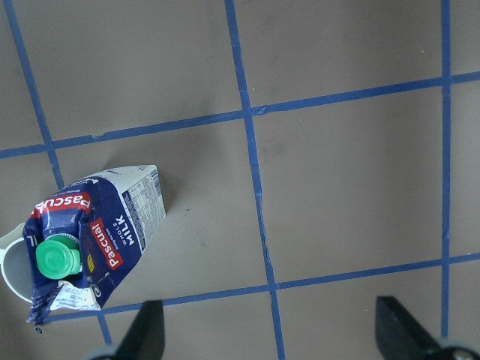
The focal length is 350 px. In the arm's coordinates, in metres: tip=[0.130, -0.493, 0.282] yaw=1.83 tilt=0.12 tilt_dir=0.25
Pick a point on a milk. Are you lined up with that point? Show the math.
Milk: at (106, 239)
Where the gripper would land: (251, 180)
Gap right in the picture ≈ -0.127 m
Gap up in the picture ≈ -0.017 m
Picture right, in the arm's axes = (cos(yaw), sin(yaw)) = (cos(1.83), sin(1.83)) = (-0.256, 0.967)
Picture up, in the arm's axes = (-sin(yaw), cos(yaw)) = (-0.967, -0.256)
Move = gap right × picture right + gap up × picture up = -0.127 × (-0.256, 0.967) + (-0.017) × (-0.967, -0.256) = (0.049, -0.118) m
Goal = tip + move = (0.130, -0.493) + (0.049, -0.118) = (0.179, -0.611) m
Length of the move = √(0.049² + (-0.118)²) = 0.128 m
Lined up (within 0.02 m)? 0.128 ≥ 0.02, so no
